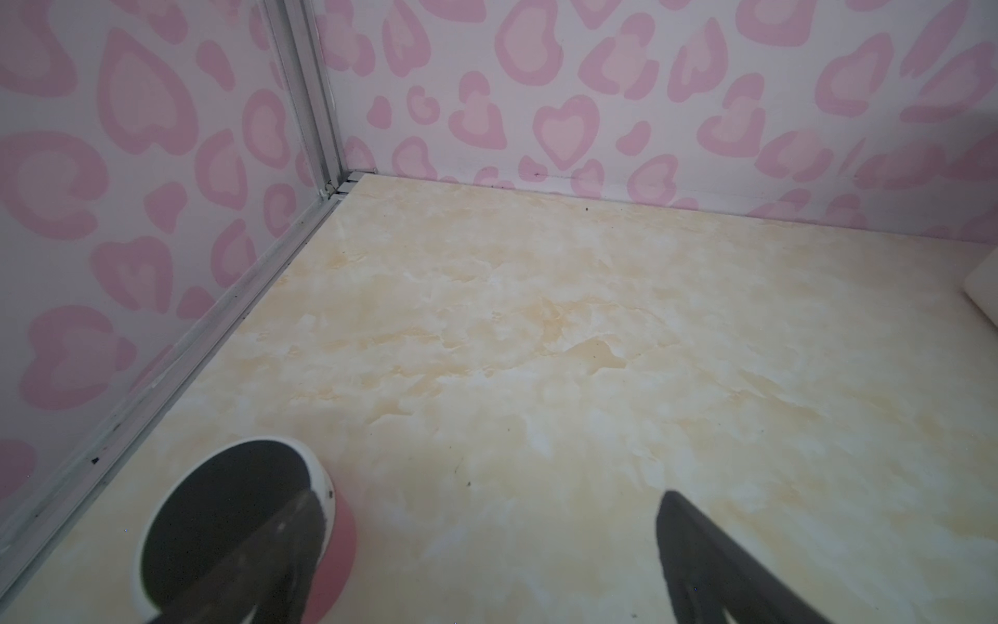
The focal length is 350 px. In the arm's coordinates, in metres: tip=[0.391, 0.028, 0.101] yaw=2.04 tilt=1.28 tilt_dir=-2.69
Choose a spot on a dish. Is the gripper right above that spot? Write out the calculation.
Dish: at (216, 514)
Going straight down, the gripper lands at: (472, 592)
Offset right in the image ~ -0.093 m
Offset up in the image ~ 0.012 m
Image right, in the arm's axes = (cos(yaw), sin(yaw)) = (cos(2.04), sin(2.04)) = (-0.452, 0.892)
Image up, in the arm's axes = (-sin(yaw), cos(yaw)) = (-0.892, -0.452)
Move = offset right * image right + offset up * image up = -0.093 * (-0.452, 0.892) + 0.012 * (-0.892, -0.452) = (0.031, -0.088) m
New position = tip + move = (0.391, 0.028) + (0.031, -0.088) = (0.422, -0.060) m
Length of the move = sqrt(0.031**2 + (-0.088)**2) = 0.093 m
Lined up (within 0.02 m)? 0.093 >= 0.02, so no
